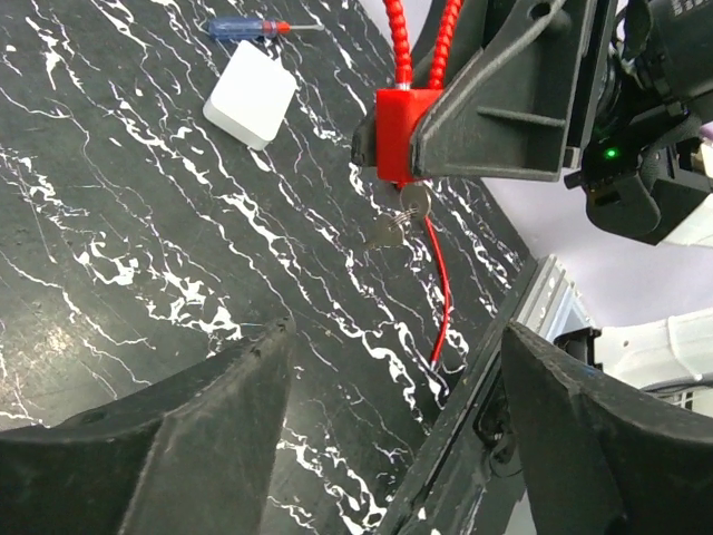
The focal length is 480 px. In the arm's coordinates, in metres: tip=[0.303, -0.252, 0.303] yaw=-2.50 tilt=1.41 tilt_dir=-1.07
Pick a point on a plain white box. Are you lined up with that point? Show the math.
Plain white box: pixel (253, 94)
Where the gripper would land if lowered vertically: (127, 433)
Gap right in the picture ≈ 0.028 m
Gap up in the picture ≈ 0.330 m
Picture right, in the arm's axes = (cos(yaw), sin(yaw)) = (cos(-2.50), sin(-2.50)) = (-0.801, -0.598)
Picture up, in the arm's axes = (-sin(yaw), cos(yaw)) = (0.598, -0.801)
Move = gap right · picture right + gap up · picture up = 0.028 · (-0.801, -0.598) + 0.330 · (0.598, -0.801) = (0.175, -0.281) m
Target = tip + move = (0.303, -0.252) + (0.175, -0.281) = (0.478, -0.533) m
Length of the move = √(0.175² + (-0.281)²) = 0.331 m
Lined up (within 0.02 m)? 0.331 ≥ 0.02, so no
